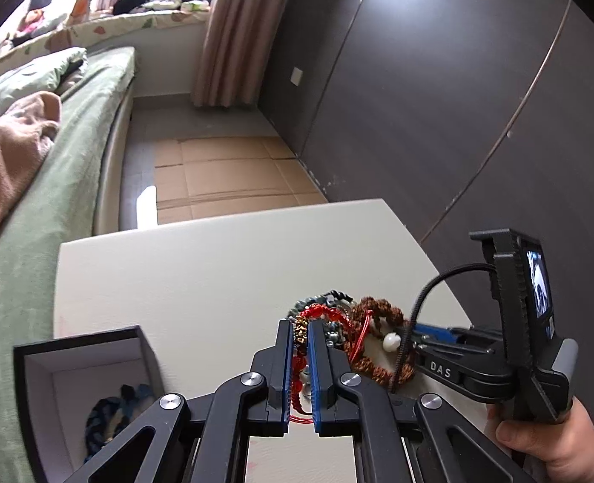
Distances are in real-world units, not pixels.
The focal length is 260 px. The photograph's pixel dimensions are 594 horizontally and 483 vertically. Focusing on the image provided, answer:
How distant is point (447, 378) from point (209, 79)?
159.6 centimetres

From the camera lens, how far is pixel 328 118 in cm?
101.1

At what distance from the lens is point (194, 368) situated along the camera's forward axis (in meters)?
0.171

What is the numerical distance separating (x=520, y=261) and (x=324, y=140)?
3.441 feet

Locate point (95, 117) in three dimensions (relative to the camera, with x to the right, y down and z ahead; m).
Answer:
(-0.430, -0.276, 0.391)

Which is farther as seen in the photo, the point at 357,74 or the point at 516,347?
the point at 357,74

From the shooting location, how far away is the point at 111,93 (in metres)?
0.505

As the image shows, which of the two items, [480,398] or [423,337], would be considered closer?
[480,398]

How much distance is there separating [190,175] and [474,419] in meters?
1.113

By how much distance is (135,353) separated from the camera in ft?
0.467

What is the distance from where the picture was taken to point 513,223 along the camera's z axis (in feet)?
1.497

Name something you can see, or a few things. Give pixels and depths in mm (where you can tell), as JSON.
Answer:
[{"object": "black jewelry box", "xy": [83, 346], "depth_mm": 110}, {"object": "dark blue braided bracelet", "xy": [110, 415]}, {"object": "bed", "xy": [62, 134]}, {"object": "red cord bracelet", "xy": [302, 346]}]

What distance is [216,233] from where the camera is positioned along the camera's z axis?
0.263 m

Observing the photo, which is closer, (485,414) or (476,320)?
(485,414)

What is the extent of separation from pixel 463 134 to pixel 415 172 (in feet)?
0.636

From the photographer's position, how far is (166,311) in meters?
0.193

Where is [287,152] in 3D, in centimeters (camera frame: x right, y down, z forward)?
(-4.8, -45.6, 129.0)

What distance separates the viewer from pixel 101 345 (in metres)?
0.117
